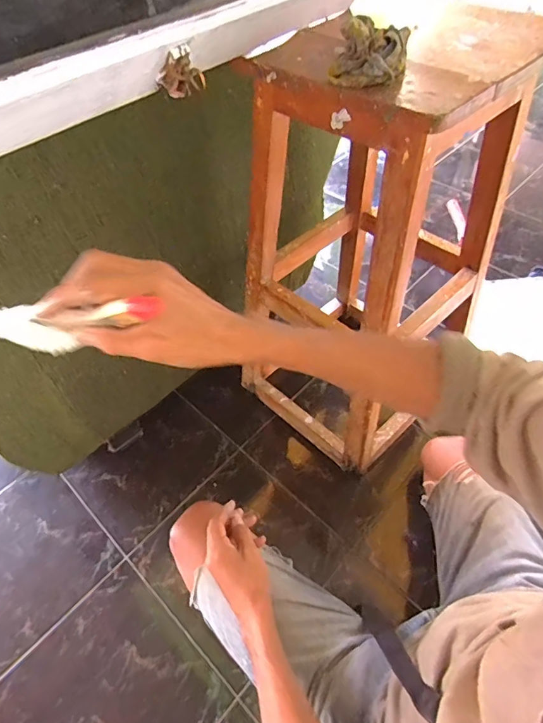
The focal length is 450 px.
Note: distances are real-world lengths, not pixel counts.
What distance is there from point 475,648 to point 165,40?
0.627 m

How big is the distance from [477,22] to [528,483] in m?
0.541

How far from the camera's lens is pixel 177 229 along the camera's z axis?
2.440 feet

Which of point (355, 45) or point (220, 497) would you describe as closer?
point (355, 45)

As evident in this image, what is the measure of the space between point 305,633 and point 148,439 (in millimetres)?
546

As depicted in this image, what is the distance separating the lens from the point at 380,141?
0.471 m

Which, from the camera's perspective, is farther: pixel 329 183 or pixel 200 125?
pixel 329 183

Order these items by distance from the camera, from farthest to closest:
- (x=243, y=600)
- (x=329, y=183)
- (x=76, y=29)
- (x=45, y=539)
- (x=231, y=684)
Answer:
(x=329, y=183) → (x=45, y=539) → (x=231, y=684) → (x=243, y=600) → (x=76, y=29)

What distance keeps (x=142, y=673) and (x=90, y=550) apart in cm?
22.9

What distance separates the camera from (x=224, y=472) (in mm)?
941

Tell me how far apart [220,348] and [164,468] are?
0.660m

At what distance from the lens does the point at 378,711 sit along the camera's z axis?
479 mm

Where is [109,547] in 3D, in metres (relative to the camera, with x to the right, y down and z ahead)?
(-0.308, 0.352, 0.861)

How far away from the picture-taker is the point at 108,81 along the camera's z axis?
0.394 metres

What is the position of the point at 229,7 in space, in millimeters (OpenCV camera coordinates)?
(-42, -350, 432)

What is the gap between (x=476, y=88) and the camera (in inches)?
16.43

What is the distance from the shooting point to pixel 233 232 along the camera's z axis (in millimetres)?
841

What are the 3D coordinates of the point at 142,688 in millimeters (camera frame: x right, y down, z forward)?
(-207, 522, 733)

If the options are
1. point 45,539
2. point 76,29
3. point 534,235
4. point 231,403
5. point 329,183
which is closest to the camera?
point 76,29

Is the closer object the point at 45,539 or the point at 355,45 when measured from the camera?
the point at 355,45

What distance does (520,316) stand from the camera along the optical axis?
44.55 inches

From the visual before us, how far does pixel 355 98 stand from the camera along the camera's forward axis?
0.439 m

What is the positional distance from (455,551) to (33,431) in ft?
2.221
